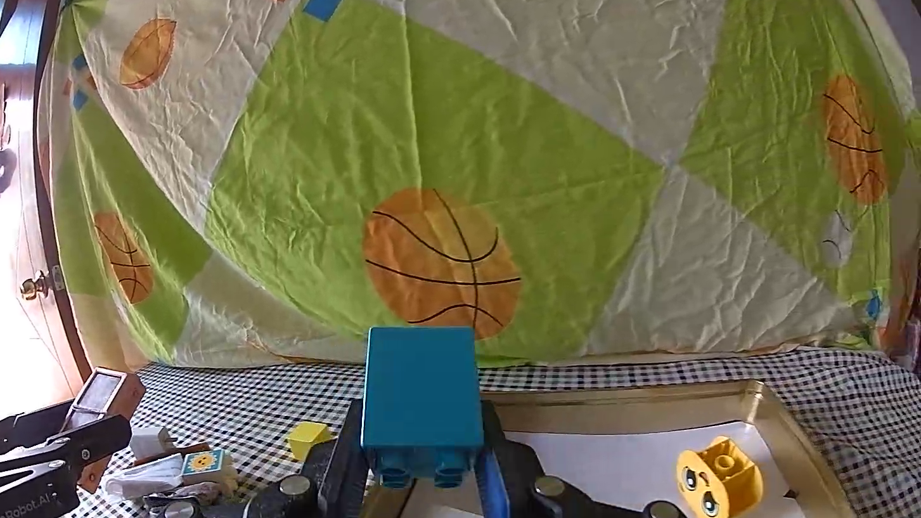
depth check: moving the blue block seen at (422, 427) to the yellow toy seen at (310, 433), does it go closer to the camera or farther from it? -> farther
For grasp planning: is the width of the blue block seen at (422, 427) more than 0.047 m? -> no
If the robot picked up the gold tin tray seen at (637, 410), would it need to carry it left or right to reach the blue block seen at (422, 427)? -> left
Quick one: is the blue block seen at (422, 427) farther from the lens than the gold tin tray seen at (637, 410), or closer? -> closer
